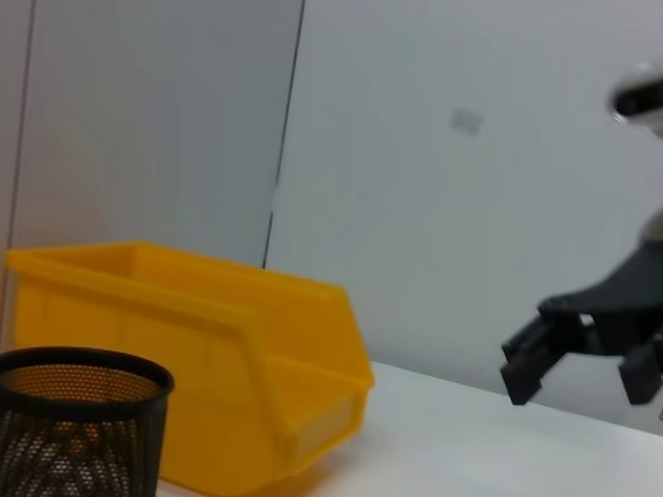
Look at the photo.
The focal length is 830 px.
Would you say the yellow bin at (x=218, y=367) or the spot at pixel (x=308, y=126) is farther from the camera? The spot at pixel (x=308, y=126).
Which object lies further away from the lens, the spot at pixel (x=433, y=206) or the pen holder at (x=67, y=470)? The spot at pixel (x=433, y=206).
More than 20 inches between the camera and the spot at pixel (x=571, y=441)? Yes.
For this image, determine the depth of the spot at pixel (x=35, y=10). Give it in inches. 21.9 inches.
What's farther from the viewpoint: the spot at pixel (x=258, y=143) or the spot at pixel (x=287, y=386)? The spot at pixel (x=258, y=143).
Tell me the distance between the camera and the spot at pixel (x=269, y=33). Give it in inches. 34.3 inches.
